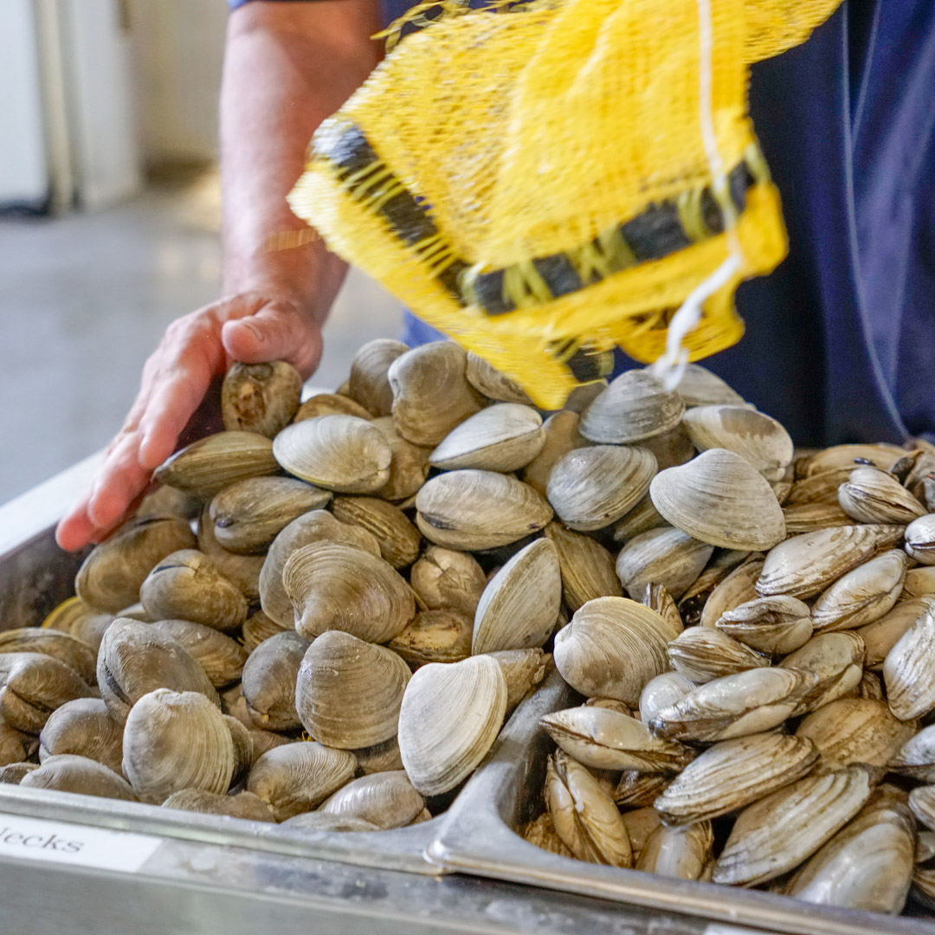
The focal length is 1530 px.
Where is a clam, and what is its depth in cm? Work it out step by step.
Position in the image: (734, 775)
Endpoints: (657, 809), (813, 744)
Apparent span = √((813 - 657)² + (809 - 744)²) = 169 px
Actual span ≈ 7.2 cm
Distance from the camera = focal length × actual span / apparent span = 1530 × 7.2 / 169 = 65.2 cm
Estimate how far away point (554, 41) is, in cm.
62.8
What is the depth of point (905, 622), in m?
0.713
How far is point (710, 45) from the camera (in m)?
0.589
